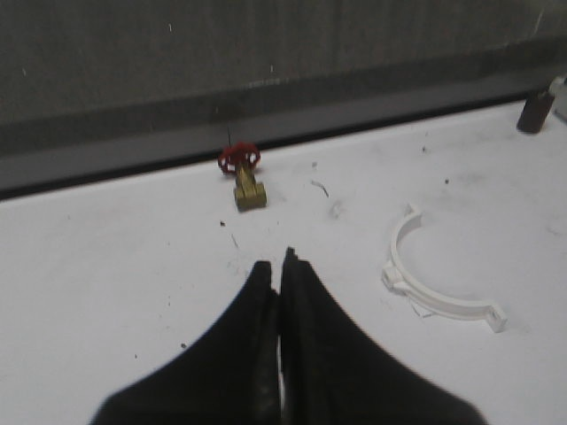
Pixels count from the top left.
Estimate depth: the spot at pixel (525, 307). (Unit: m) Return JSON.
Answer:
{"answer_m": 0.391}
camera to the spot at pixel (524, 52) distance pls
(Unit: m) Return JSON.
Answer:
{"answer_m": 0.589}
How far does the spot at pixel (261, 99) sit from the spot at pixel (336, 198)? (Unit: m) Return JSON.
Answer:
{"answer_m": 0.151}
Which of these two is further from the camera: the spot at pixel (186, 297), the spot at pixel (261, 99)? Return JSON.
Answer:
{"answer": "spot at pixel (261, 99)"}
